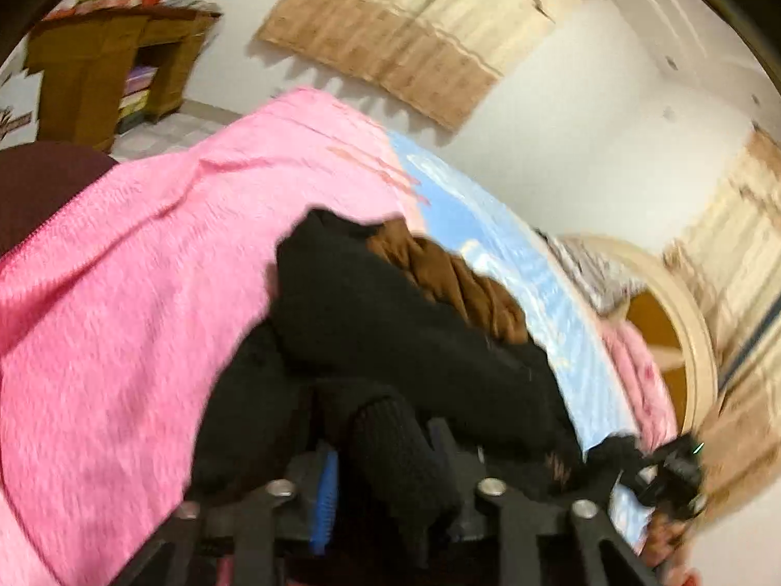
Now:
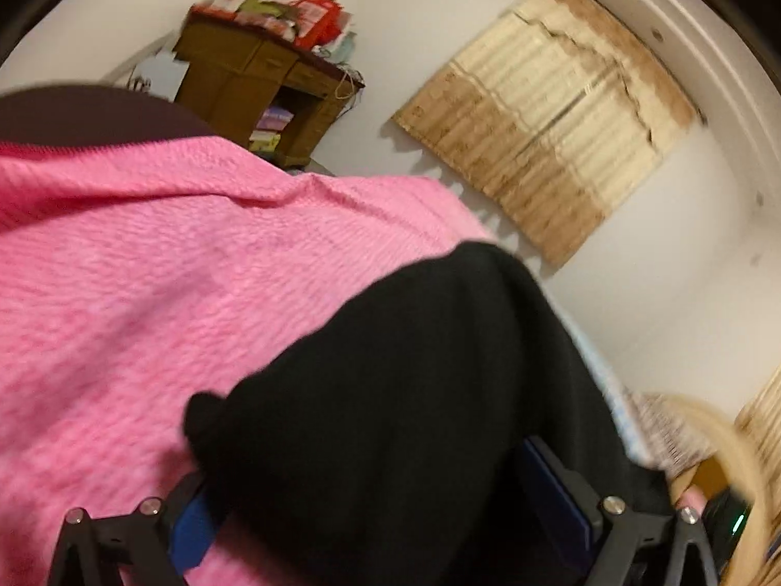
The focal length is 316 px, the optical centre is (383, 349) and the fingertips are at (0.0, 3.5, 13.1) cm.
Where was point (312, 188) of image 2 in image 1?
[202, 169]
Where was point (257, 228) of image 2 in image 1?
[179, 229]
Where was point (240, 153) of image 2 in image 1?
[138, 169]
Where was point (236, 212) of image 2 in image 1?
[162, 227]
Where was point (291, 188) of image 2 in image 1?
[188, 182]
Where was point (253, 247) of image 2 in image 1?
[183, 246]
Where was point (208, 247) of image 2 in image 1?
[160, 264]
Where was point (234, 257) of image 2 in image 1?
[176, 260]
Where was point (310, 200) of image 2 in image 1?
[204, 180]
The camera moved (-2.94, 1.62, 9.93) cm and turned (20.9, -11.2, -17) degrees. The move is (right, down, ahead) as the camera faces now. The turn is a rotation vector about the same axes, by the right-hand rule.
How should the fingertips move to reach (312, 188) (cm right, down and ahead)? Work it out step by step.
In image 1: (202, 169)
Lens distortion: too large to triangulate
Depth by eye ≈ 27.1 cm
Right of the camera ≈ -6.8 cm
Down from the camera ≈ -15.5 cm
Offset = (right, down, depth) - fingertips = (-6.8, -15.5, 27.1) - (0.0, 3.5, 13.1) = (-6.8, -19.0, 14.0) cm
If I closed now, would that point be between the fingertips? no
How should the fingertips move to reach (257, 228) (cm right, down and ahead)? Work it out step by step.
In image 1: (179, 229)
Lens distortion: too large to triangulate
Depth by eye ≈ 18.7 cm
Right of the camera ≈ -8.4 cm
Down from the camera ≈ -8.0 cm
Offset = (right, down, depth) - fingertips = (-8.4, -8.0, 18.7) - (0.0, 3.5, 13.1) = (-8.4, -11.5, 5.6) cm
If I closed now, would that point be between the fingertips? no
